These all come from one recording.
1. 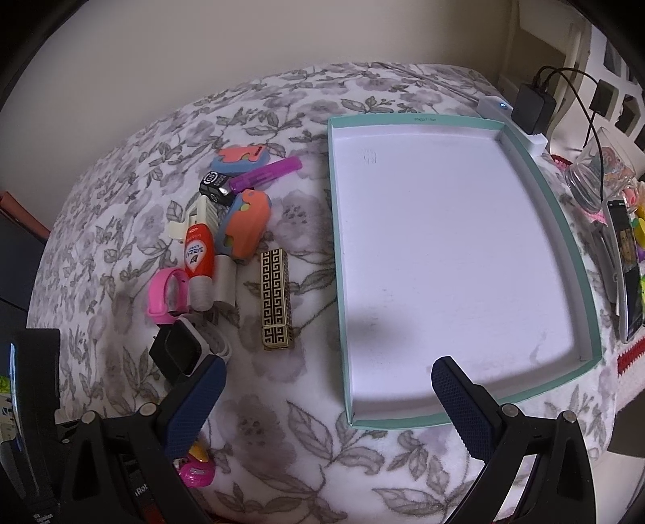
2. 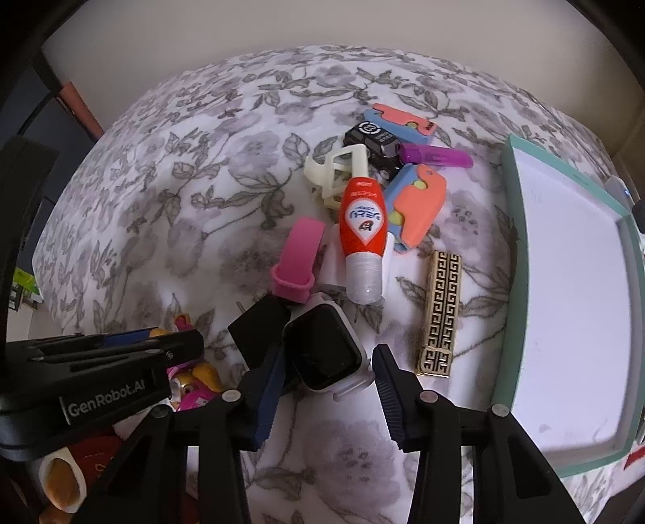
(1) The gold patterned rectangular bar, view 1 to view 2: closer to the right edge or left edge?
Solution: right edge
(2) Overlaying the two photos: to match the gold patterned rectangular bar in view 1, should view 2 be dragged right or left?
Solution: left
